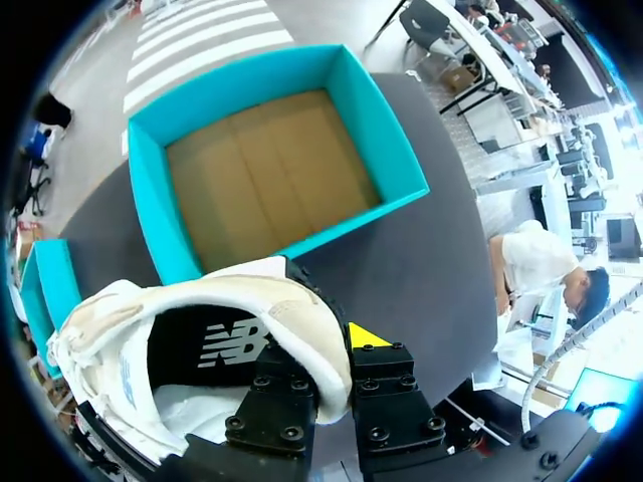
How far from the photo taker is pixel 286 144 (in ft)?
1.146

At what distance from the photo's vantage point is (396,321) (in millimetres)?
429

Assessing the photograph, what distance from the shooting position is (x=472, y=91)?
954 mm

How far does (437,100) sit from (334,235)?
202.2 centimetres

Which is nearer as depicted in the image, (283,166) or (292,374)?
(292,374)

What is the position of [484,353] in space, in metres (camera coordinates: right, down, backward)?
(0.542, 0.390, -0.555)

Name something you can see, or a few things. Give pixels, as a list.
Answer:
- shoebox (152, 211)

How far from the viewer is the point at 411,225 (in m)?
0.433

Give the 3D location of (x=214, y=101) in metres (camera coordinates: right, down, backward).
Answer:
(-0.204, -0.244, -0.250)

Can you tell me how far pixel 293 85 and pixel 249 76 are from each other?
0.106 m

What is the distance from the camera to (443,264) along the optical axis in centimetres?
46.4

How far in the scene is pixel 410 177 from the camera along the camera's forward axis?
29.9 cm

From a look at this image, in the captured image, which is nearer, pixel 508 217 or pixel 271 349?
pixel 271 349

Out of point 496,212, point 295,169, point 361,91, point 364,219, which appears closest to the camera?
point 364,219

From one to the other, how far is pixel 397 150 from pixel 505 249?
766 mm

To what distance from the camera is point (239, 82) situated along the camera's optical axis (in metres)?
0.238

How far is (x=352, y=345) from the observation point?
0.299 feet

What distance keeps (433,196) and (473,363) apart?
583mm
